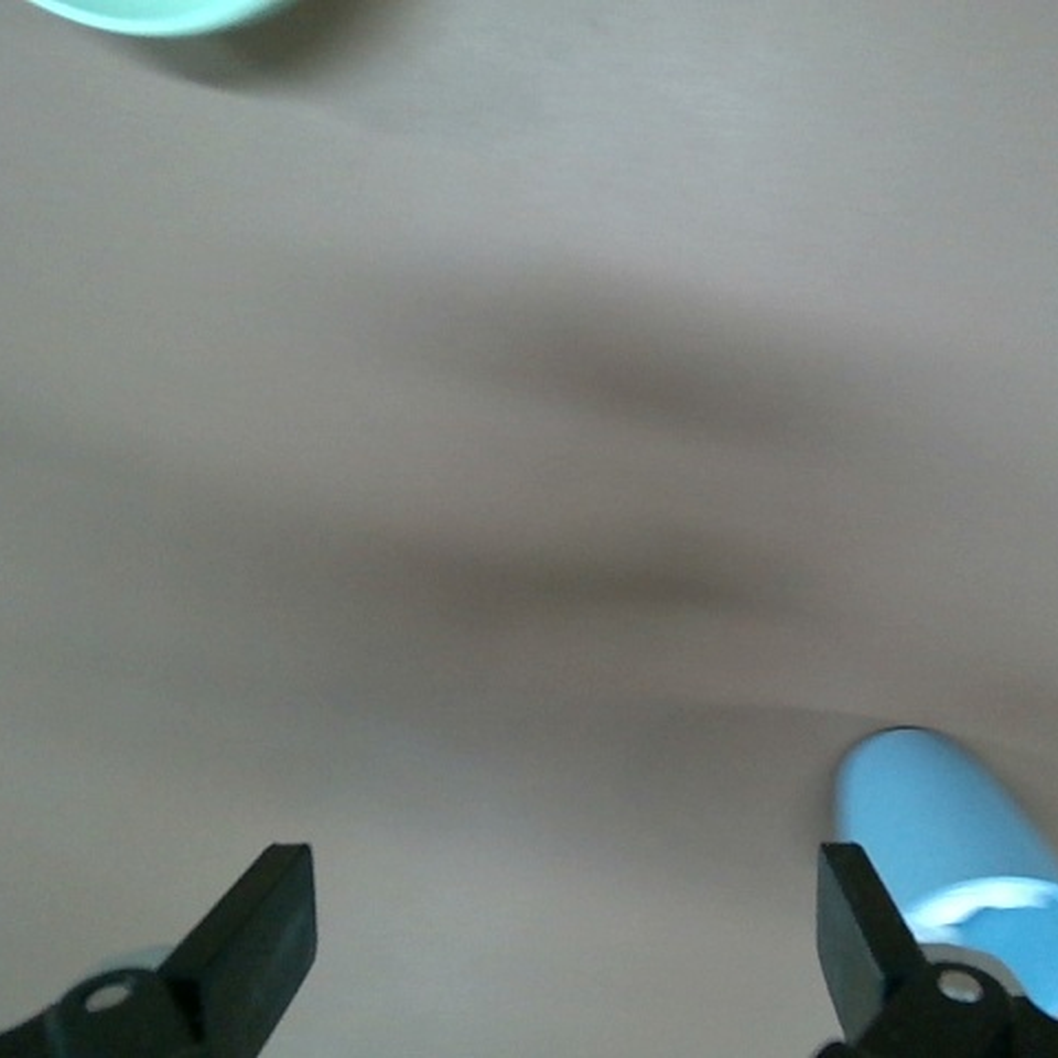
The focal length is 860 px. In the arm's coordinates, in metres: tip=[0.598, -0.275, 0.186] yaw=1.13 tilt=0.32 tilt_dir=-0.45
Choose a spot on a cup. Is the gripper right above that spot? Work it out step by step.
Cup: at (968, 860)
Where the gripper would land: (595, 501)
Offset right in the image ≈ 0.124 m
Offset up in the image ≈ -0.092 m
Image right, in the arm's axes = (cos(yaw), sin(yaw)) = (cos(1.13), sin(1.13)) = (0.427, 0.904)
Image up, in the arm's axes = (-sin(yaw), cos(yaw)) = (-0.904, 0.427)
Move = offset right × image right + offset up × image up = 0.124 × (0.427, 0.904) + (-0.092) × (-0.904, 0.427) = (0.136, 0.073) m
Target = tip + move = (0.598, -0.275) + (0.136, 0.073) = (0.734, -0.202) m
Distance to move = √(0.136² + 0.073²) = 0.154 m
Lined up (within 0.02 m)? 0.154 ≥ 0.02, so no
